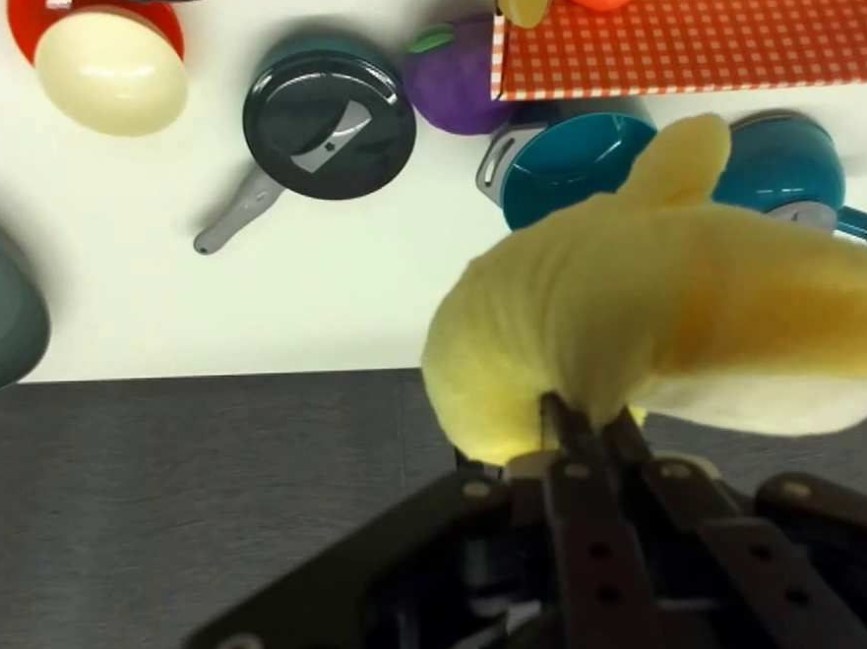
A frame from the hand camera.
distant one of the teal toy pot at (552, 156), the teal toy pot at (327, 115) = the teal toy pot at (552, 156)
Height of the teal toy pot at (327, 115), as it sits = 0.033 metres
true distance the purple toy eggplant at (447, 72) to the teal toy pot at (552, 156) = 0.134 metres
